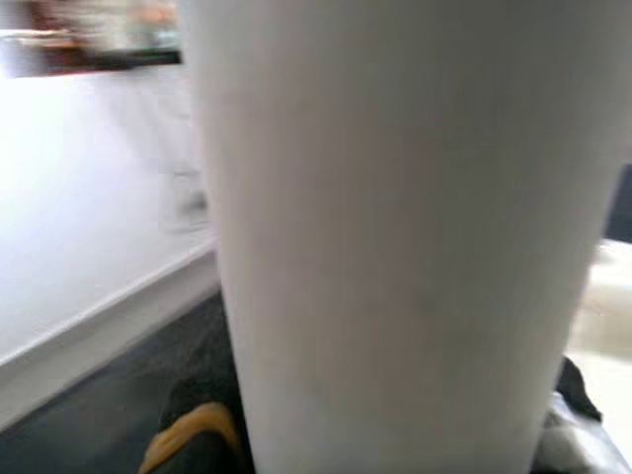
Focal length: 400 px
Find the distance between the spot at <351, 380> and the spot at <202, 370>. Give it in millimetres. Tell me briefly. Approximately 26 mm.
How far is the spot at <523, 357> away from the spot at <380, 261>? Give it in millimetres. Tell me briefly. Just about 30 mm.
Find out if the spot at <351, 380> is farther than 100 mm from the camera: No.
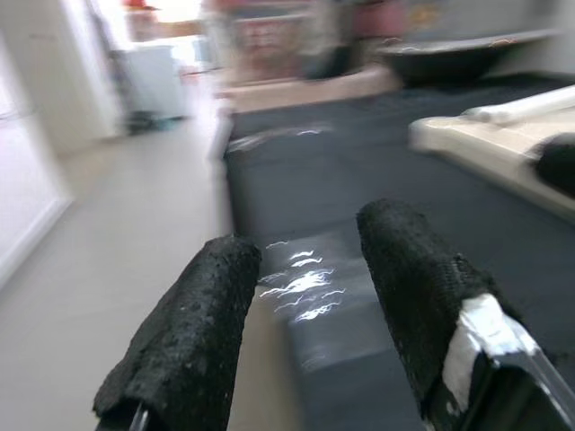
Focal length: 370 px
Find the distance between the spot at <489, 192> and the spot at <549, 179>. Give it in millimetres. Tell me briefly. Approximately 59 mm.
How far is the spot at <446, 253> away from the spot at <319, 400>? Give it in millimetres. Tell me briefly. Just about 172 mm.
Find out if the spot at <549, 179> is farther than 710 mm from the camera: No.
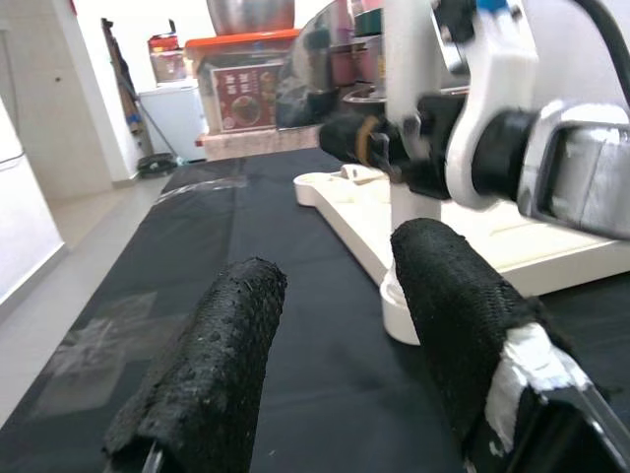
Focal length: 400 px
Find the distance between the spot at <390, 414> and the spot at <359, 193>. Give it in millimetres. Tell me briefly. Approximately 301 mm.
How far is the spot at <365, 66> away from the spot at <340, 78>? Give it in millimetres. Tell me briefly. Just about 107 mm.
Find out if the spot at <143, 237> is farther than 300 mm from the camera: Yes.
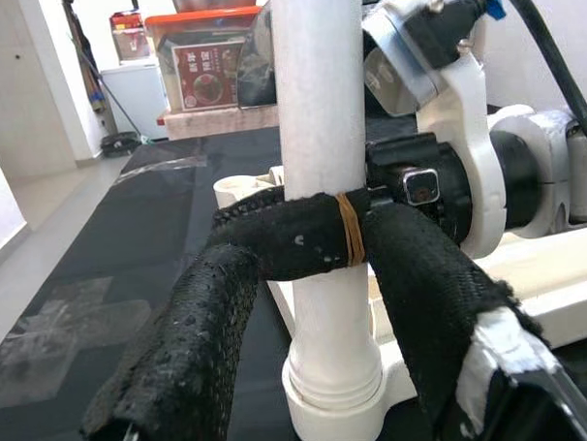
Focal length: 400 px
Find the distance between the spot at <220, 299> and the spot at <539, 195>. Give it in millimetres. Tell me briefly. Approximately 145 mm.
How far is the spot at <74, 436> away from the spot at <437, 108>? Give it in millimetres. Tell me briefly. Just about 254 mm.
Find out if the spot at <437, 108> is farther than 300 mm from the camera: No.
